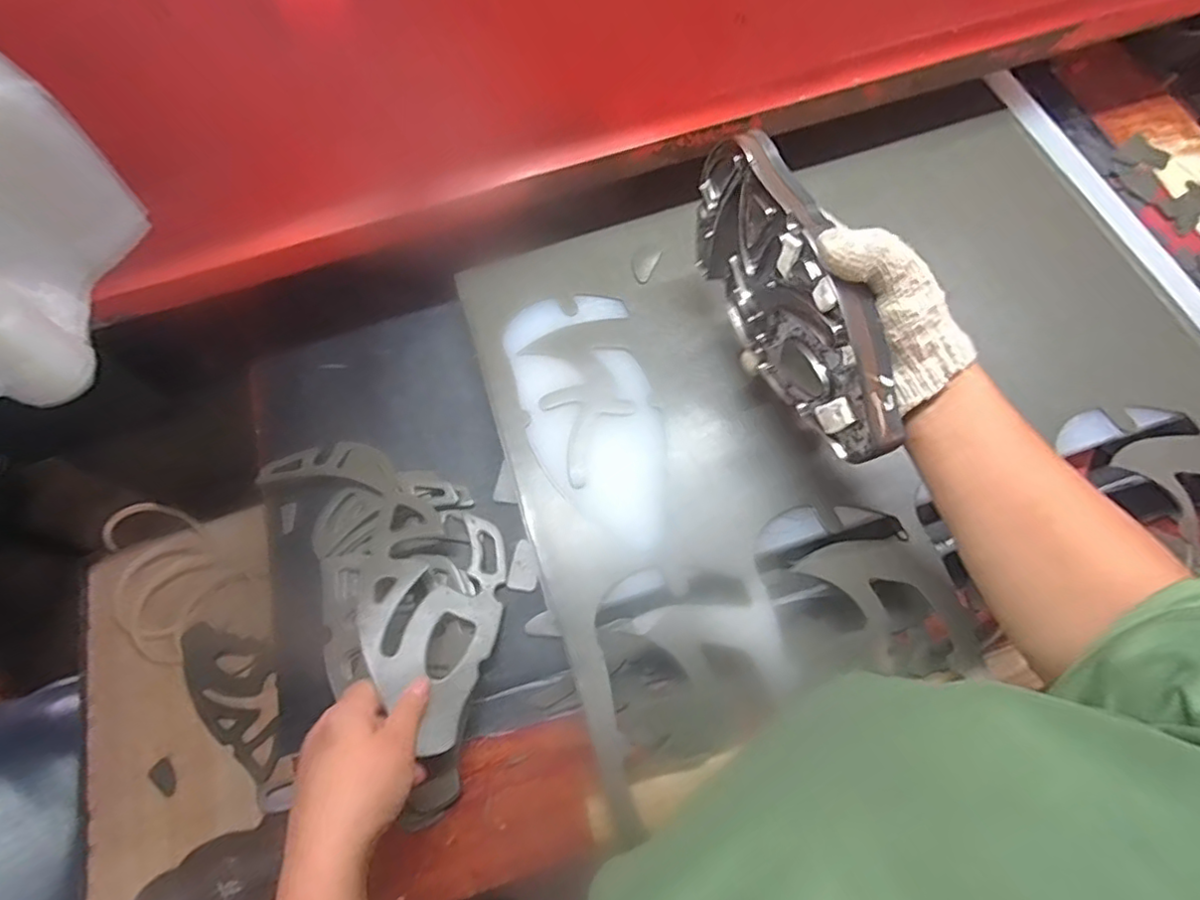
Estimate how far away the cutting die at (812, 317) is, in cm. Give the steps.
Edges: (717, 143), (878, 458)
Physical span ~ 24.0 cm
Apparent span = sqrt((878 - 717)**2 + (458 - 143)**2) = 354 px
Focal length ~ 610 px
Depth = focal length * physical span / apparent span = 610 * 24.0 / 354 = 41.4 cm
